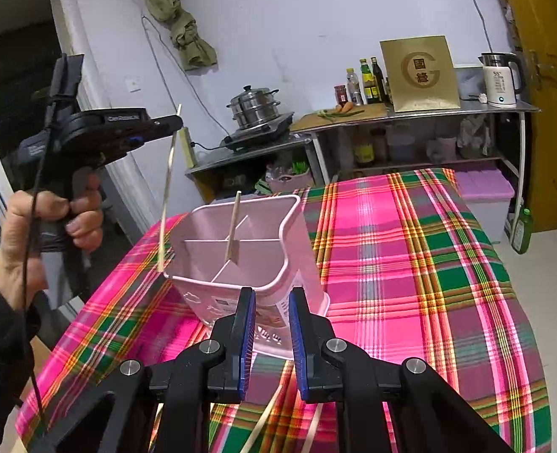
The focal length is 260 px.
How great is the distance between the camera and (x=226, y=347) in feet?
0.259

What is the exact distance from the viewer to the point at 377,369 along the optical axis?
0.228ft

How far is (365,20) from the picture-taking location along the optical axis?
1028 mm

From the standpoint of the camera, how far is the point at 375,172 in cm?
142.4

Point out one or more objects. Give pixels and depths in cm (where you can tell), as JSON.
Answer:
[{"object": "chopstick", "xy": [167, 183]}, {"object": "plaid tablecloth", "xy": [420, 264], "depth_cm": 29.5}, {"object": "purple-lidded bin", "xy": [483, 188], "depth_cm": 95.8}, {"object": "pink utensil holder", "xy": [247, 251], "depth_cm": 25.0}]

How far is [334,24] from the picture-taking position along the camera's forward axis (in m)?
1.101

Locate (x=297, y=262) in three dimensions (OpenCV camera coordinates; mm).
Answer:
(17, 32, 231)

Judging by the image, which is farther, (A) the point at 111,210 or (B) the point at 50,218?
(A) the point at 111,210

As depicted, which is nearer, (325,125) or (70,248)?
(70,248)

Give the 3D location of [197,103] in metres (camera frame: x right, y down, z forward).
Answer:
(-0.501, -0.777, 1.455)

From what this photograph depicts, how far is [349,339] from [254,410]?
4.81 inches

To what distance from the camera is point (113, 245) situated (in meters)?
2.560

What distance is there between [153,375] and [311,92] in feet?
5.190

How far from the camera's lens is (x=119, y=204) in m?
1.768

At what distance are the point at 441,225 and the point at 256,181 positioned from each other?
47.14 inches

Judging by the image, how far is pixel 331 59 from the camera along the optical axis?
1.234m

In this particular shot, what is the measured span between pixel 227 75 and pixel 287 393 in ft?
5.661

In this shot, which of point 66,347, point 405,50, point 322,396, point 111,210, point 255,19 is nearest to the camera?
point 322,396
